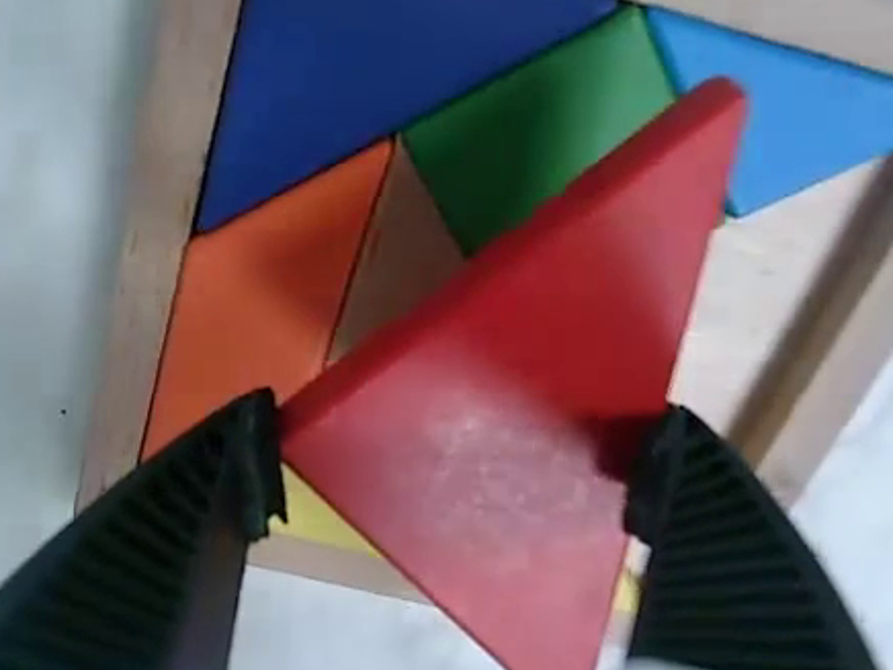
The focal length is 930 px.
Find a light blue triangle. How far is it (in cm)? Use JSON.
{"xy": [808, 111], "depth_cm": 14.6}
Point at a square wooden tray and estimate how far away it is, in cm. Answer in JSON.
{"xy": [156, 242], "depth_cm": 16.0}
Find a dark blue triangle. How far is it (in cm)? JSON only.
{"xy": [367, 37], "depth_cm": 14.4}
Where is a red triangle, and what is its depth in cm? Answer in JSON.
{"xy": [521, 398], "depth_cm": 13.1}
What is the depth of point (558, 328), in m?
0.13
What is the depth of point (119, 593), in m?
0.09
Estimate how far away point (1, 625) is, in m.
0.09
